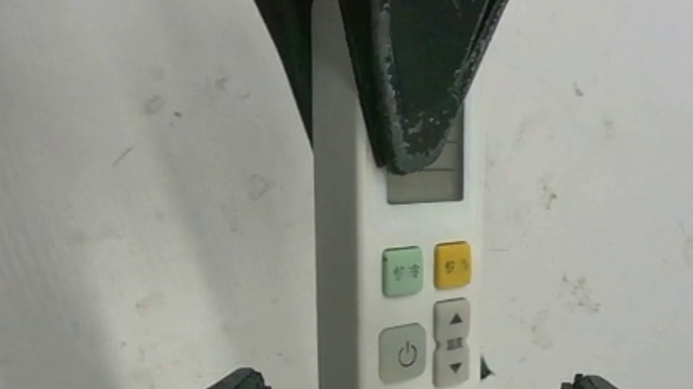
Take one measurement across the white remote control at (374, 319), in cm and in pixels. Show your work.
Physical size ≈ 3.5 cm
Edge pixels: (318, 319), (474, 319)
Size in the image = 474 - 318 = 156 px
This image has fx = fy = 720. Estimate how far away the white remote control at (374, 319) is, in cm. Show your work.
Depth = focal length × physical size / size in the image = 720 × 3.5 / 156 = 16.2 cm
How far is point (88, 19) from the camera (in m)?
0.316
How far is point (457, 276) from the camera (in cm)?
16.3
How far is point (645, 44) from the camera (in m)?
0.588
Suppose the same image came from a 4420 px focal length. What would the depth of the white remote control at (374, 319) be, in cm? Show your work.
Depth = focal length × physical size / size in the image = 4420 × 3.5 / 156 = 99.2 cm
